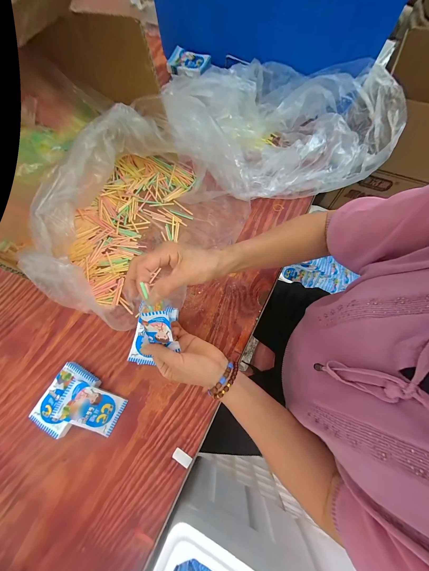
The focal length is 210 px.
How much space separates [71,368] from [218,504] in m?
0.38

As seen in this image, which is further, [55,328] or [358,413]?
[55,328]

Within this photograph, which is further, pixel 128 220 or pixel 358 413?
pixel 128 220

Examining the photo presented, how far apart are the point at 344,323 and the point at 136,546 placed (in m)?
0.46

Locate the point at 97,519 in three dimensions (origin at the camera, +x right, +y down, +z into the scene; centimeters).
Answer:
(-19.1, 38.3, 34.5)

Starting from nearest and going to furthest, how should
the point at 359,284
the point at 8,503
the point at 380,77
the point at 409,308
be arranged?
1. the point at 409,308
2. the point at 359,284
3. the point at 8,503
4. the point at 380,77

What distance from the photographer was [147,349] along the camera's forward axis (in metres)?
0.30

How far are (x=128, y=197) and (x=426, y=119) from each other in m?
0.81

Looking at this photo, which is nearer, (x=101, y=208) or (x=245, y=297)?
(x=245, y=297)

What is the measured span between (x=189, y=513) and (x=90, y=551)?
159 mm

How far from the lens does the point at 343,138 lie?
0.46 metres

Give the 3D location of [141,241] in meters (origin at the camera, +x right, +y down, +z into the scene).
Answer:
(-0.170, -0.102, 0.491)

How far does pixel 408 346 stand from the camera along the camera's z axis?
17.7 centimetres

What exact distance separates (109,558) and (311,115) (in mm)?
949

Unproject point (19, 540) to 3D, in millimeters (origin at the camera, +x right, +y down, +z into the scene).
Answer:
(-313, 411, 339)

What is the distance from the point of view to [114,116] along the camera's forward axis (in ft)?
1.32

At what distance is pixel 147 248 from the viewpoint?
0.48m

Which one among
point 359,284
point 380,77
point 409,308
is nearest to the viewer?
point 409,308

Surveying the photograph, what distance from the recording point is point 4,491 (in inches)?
14.11

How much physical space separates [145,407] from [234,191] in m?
0.47

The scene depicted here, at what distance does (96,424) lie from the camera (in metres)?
0.37

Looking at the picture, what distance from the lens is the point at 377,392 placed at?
188mm

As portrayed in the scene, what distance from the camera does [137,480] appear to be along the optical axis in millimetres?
356
